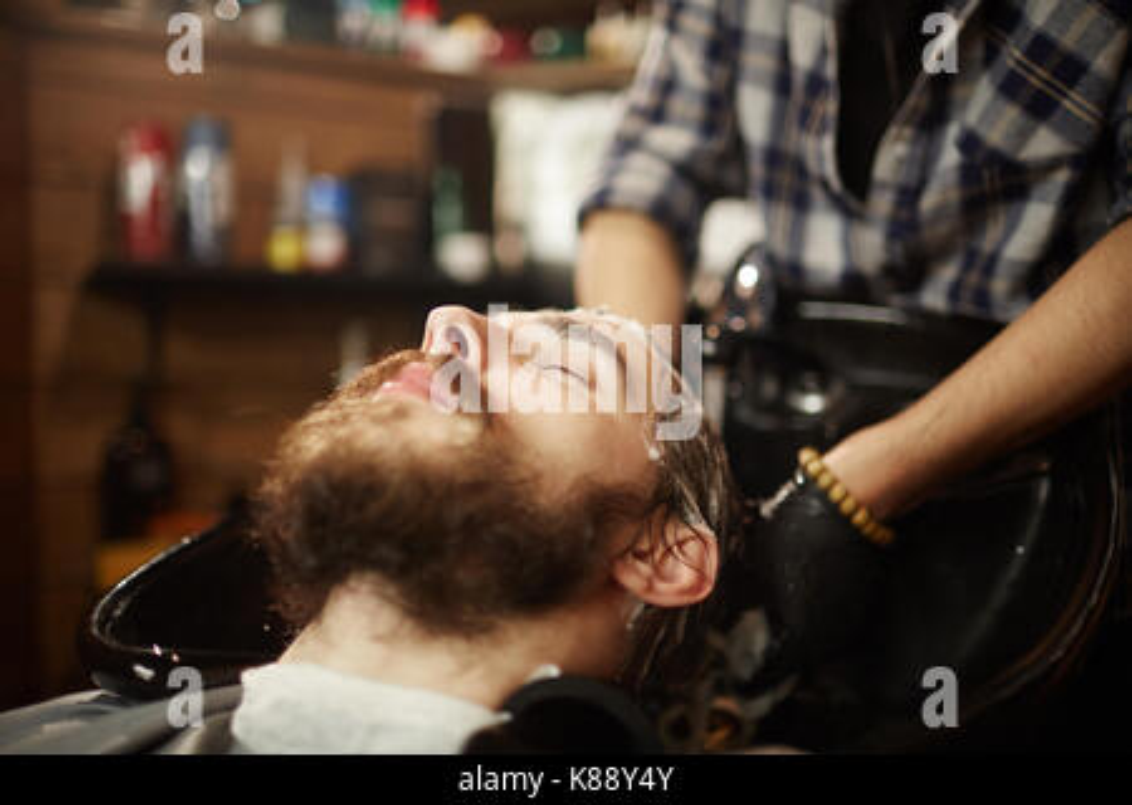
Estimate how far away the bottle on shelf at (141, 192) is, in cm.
221.3
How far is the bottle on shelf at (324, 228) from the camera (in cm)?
245.5
